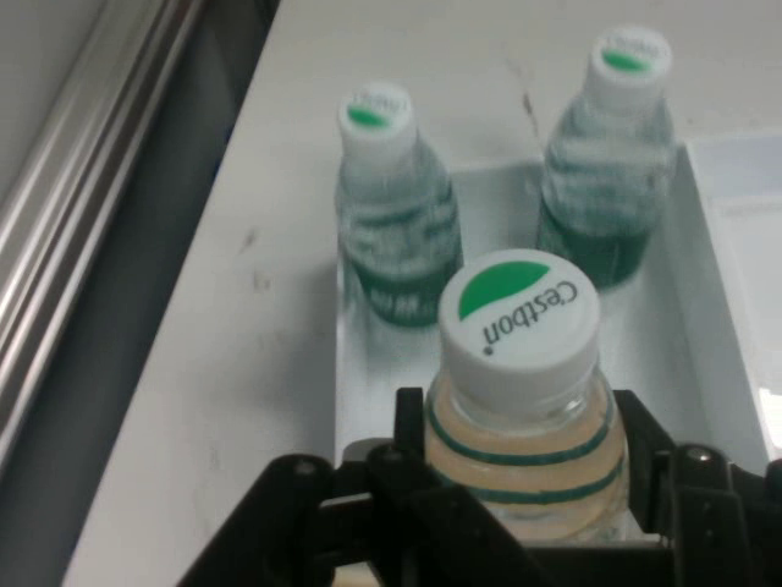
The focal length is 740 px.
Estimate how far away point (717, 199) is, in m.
0.383
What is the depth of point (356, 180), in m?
0.323
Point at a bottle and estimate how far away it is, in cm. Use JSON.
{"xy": [612, 146], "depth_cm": 32.3}
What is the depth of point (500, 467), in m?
0.157
